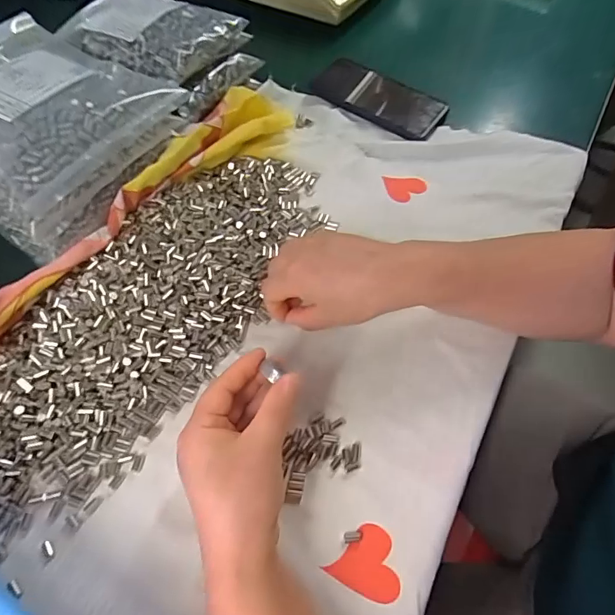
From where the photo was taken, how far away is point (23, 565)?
29.1cm

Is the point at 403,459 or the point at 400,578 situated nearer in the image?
the point at 400,578

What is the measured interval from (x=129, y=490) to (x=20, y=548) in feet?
0.244

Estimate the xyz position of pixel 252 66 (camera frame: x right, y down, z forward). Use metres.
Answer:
(-0.065, -0.286, 0.536)

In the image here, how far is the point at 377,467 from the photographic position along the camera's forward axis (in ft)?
1.085

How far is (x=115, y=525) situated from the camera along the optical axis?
0.307 meters

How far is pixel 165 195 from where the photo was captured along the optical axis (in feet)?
1.498

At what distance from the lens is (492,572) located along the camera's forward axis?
0.480m

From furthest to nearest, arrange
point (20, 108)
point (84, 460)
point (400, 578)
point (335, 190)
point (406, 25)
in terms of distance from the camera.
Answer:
point (406, 25) → point (335, 190) → point (20, 108) → point (84, 460) → point (400, 578)

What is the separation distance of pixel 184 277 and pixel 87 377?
0.366 ft

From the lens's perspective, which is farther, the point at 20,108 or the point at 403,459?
the point at 20,108

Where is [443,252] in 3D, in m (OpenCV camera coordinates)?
(0.099, -0.040, 0.332)

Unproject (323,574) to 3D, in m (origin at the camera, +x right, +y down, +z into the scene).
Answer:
(0.010, 0.173, 0.294)

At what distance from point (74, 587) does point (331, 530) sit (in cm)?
16.8

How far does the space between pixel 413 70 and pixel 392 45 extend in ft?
0.331

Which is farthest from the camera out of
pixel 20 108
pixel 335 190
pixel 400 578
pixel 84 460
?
pixel 335 190

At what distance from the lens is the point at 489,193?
47.6 cm

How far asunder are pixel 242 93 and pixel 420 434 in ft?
1.323

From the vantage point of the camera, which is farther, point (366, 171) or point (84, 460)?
point (366, 171)

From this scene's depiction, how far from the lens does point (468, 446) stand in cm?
33.9

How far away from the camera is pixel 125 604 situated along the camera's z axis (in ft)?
0.921

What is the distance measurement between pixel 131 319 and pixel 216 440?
155 millimetres

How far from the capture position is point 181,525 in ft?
1.011
